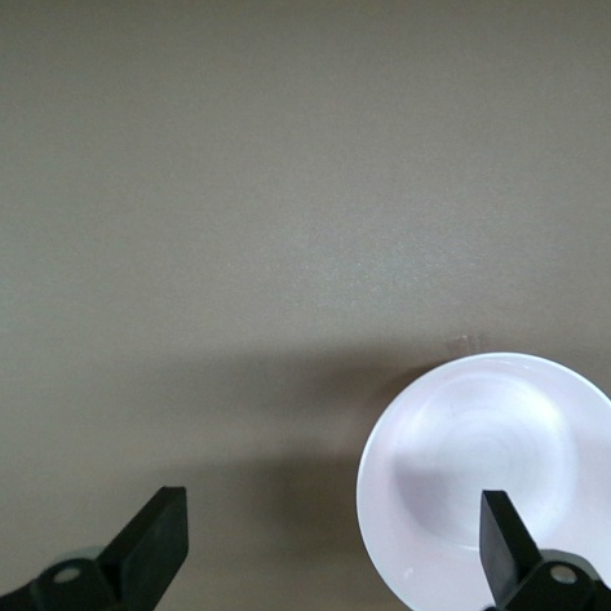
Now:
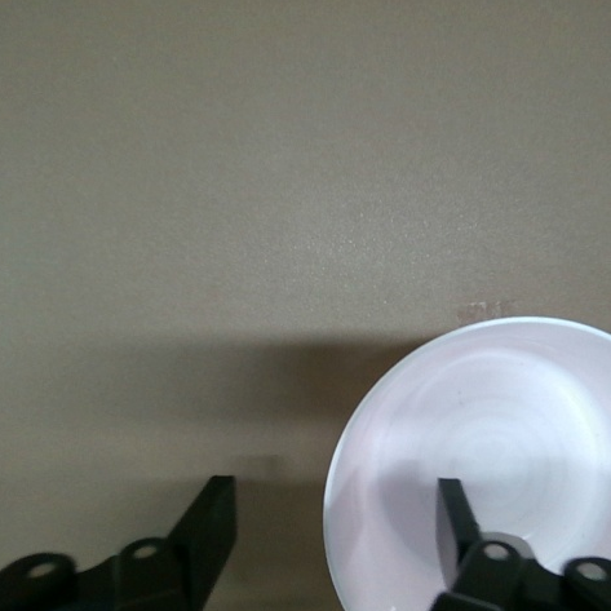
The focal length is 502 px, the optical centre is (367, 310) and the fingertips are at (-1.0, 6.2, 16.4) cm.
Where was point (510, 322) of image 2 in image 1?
[489, 356]
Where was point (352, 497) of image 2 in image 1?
[376, 490]
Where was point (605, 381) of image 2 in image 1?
[559, 392]
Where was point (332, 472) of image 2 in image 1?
[361, 472]
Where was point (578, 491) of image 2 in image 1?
[549, 474]
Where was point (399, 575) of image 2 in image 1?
[416, 546]
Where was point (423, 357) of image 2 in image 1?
[422, 382]
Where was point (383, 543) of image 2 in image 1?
[401, 522]
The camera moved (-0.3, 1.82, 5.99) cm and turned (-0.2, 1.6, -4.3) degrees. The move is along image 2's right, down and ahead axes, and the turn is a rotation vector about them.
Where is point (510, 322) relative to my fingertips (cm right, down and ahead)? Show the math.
In image 1: (489, 356)
Lens distortion: small
Corrected for the turn = (489, 356) rotated by (0.2, -1.6, 4.3) degrees = (471, 362)
Parallax in y = 362 - 322 = 40 px
Pixels from centre = 362 - 310 = 52 px
Depth = (focal length * move down - pixels from centre * move ahead) / parallax = (502 * 1.82 - 52 * 5.99) / 40 = (913.64 - 311.48) / 40 = 602.16 / 40 = 15.1 cm
Right of the camera = (x - centre x) * depth / focal length = (510 - 367) * 15.1 / 502 = 4.3 cm
Down from the camera = (y - centre y) * depth / focal length = (322 - 310) * 15.1 / 502 = 0.4 cm
From the fingertips = (right, down, depth) - fingertips = (4.3, 0.4, 15.1) - (-1.0, 6.2, 16.4) = (5.3, -5.8, -1.3) cm
If I closed now, would that point be between the fingertips? no
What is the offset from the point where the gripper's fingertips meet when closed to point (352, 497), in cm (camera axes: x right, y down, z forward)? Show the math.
In image 1: (376, 490)
Lens distortion: small
Corrected for the turn = (376, 490) rotated by (0.2, -1.6, 4.3) degrees = (349, 488)
Parallax in y = 488 - 497 = -9 px, too small to triangulate
Depth by eye: about 17.2 cm
Right of the camera = (x - centre x) * depth / focal length = (352 - 367) * 17.2 / 502 = -0.5 cm
Down from the camera = (y - centre y) * depth / focal length = (497 - 310) * 17.2 / 502 = 6.4 cm
From the fingertips = (right, down, depth) - fingertips = (-0.5, 6.4, 17.2) - (-1.0, 6.2, 16.4) = (0.5, 0.2, 0.8) cm
If I closed now, would that point be between the fingertips? maybe
